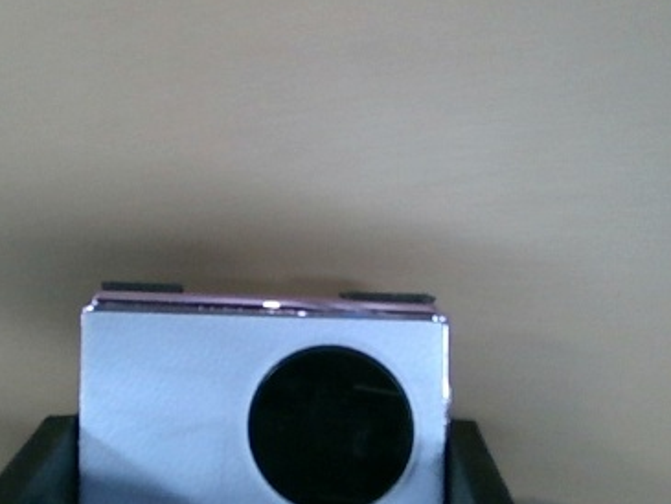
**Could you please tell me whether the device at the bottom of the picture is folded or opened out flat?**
It appears to be folded shut, with its two halves pressed together.

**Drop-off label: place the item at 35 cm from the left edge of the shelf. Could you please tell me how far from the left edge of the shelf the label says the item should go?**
The label says it should go 35 cm from the left edge of the shelf.

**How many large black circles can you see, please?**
Just one.

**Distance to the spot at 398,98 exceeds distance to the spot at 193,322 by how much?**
4.5 cm

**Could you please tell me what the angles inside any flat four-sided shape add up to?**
They add up to 360 degrees.

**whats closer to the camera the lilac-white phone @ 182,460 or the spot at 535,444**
The lilac-white phone @ 182,460

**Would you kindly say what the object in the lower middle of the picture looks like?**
It looks like a pale phone with a large round black area on its face.

